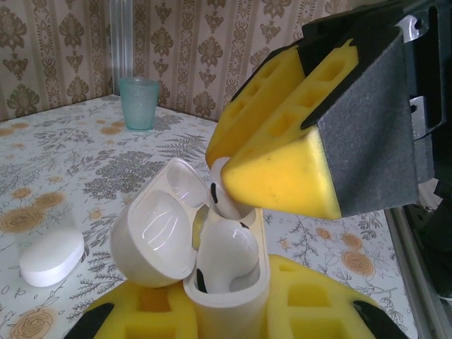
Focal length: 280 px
Suppose the image is cut in two down the middle and only the left piece is saved. Is the teal cup in the saved piece? yes
Suppose I mirror this picture across its vertical axis. Would the teal cup then appear on the right or left? right
